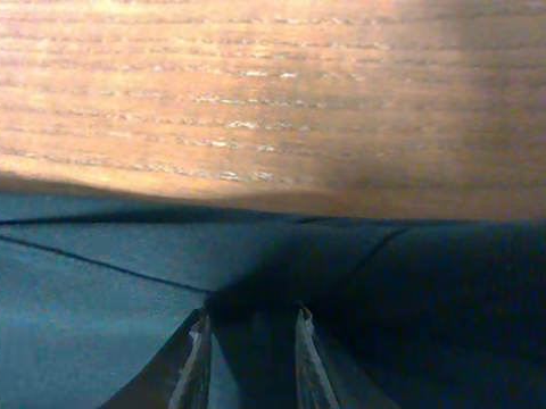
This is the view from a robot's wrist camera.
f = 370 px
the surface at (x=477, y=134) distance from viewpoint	4 in
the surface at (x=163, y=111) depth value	5 in
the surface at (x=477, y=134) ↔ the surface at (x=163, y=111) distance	4 in
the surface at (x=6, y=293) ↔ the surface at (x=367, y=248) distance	5 in
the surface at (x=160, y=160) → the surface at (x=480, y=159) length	4 in
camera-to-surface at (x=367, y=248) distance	4 in
